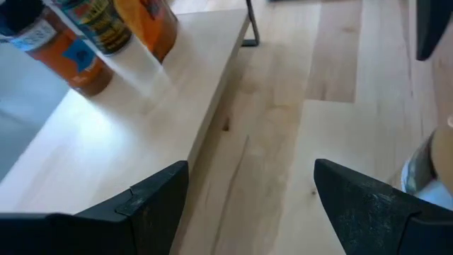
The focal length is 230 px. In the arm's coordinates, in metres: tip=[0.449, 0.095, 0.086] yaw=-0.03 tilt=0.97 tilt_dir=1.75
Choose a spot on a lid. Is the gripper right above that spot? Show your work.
Lid: at (21, 11)
Spot straight below the gripper: (275, 214)
Gap right in the image ≈ -0.166 m
Gap up in the image ≈ 0.134 m
Image right, in the arm's axes = (cos(yaw), sin(yaw)) = (cos(-0.03), sin(-0.03)) = (1.000, -0.030)
Image up, in the arm's axes = (-sin(yaw), cos(yaw)) = (0.030, 1.000)
Move = gap right * image right + gap up * image up = -0.166 * (1.000, -0.030) + 0.134 * (0.030, 1.000) = (-0.162, 0.139) m
Target = tip + move = (0.449, 0.095) + (-0.162, 0.139) = (0.287, 0.234) m
Distance to move = sqrt((-0.162)^2 + 0.139^2) = 0.213 m
Lined up (within 0.02 m)? 0.213 >= 0.02, so no
